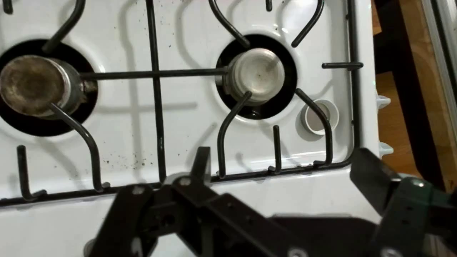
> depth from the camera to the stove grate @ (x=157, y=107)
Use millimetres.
299 millimetres
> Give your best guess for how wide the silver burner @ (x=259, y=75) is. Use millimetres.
65 millimetres
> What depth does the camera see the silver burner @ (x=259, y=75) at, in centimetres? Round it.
30 centimetres
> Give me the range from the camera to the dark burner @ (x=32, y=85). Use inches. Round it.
10 inches
